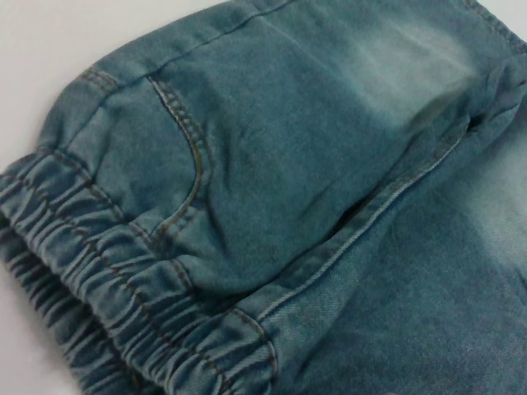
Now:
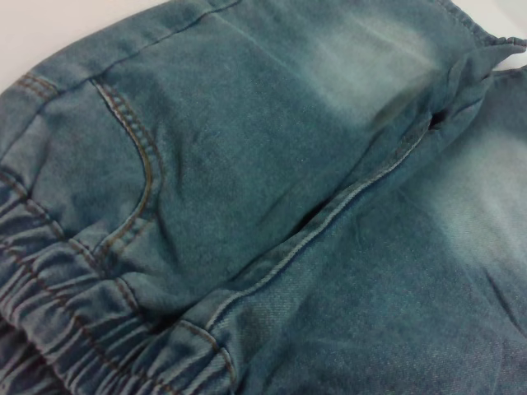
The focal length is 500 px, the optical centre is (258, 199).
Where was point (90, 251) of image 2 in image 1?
[147, 234]
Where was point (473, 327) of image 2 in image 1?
[505, 325]
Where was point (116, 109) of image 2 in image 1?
[170, 104]
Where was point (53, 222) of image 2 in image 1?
[115, 206]
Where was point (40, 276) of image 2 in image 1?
[104, 255]
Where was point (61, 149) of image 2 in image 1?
[121, 139]
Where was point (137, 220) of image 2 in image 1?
[188, 208]
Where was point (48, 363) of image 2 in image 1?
[109, 336]
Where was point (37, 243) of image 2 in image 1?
[100, 225]
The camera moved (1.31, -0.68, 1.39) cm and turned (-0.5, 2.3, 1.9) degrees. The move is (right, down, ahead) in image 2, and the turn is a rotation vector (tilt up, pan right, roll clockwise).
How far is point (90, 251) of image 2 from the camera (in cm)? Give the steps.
In image 1: (147, 234)
Lens distortion: small
With the camera's turn undone = (147, 234) rotated by (0.5, -2.3, -1.9) degrees = (127, 234)
Shift in x = 127 - 90 = 37 px
Pixels from centre = 127 - 258 = -131 px
Depth = (focal length × move right - pixels from centre × move ahead) / shift = (500 × 1.31 - (-131) × 1.39) / 37 = (655 - (-182.09)) / 37 = 837.09 / 37 = 22.6 cm
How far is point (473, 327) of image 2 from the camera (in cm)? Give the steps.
In image 1: (505, 325)
Lens distortion: small
With the camera's turn undone = (505, 325) rotated by (0.5, -2.3, -1.9) degrees = (484, 310)
Shift in y = 310 - 327 = -17 px
Pixels from centre = 310 - 199 = 111 px
Depth = (focal length × move down - pixels from centre × move ahead) / shift = (500 × (-0.68) - 111 × 1.39) / (-17) = (-340 - 154.29) / (-17) = -494.29 / (-17) = 29.1 cm
